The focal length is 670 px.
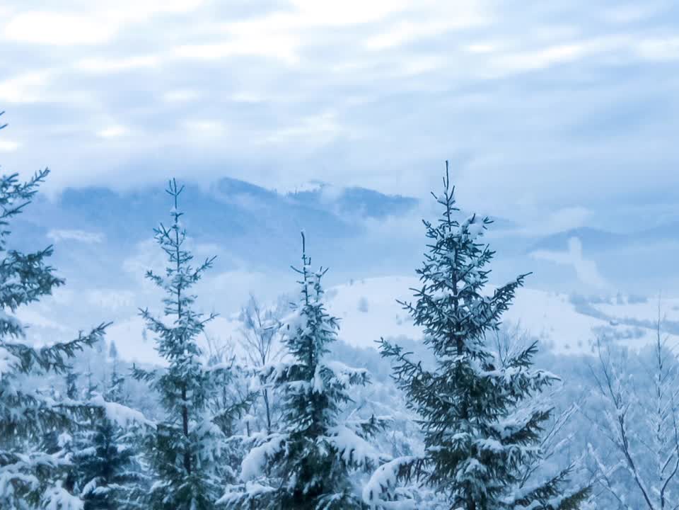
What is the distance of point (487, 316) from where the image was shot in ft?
37.0

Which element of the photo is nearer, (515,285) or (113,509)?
(515,285)

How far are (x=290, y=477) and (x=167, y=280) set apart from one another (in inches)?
209

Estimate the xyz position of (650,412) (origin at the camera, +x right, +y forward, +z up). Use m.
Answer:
(7.66, 16.34, -3.88)

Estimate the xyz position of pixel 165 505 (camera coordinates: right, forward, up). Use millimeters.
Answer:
(-3913, 14994, -5616)

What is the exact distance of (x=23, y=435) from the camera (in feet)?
37.6

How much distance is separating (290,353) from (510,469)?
4675mm

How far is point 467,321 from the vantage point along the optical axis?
1128cm

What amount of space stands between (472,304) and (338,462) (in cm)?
401

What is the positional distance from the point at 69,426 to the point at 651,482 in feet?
183

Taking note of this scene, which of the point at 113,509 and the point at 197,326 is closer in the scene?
the point at 197,326

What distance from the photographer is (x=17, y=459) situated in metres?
11.9

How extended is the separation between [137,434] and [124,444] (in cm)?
741

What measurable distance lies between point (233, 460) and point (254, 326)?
18.2 ft

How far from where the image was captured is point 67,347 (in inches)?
446

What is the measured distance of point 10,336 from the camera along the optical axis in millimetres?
11824

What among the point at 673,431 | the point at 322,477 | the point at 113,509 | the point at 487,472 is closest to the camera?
the point at 487,472

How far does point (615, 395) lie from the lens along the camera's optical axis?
15.3 meters

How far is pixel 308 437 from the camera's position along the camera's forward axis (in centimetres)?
1285

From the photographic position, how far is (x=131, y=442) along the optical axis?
17.4 metres

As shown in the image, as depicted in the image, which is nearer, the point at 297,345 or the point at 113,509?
the point at 297,345

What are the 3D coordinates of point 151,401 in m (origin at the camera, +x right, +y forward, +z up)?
(-12.55, 44.67, -9.82)

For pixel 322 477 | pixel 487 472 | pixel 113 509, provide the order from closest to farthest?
1. pixel 487 472
2. pixel 322 477
3. pixel 113 509
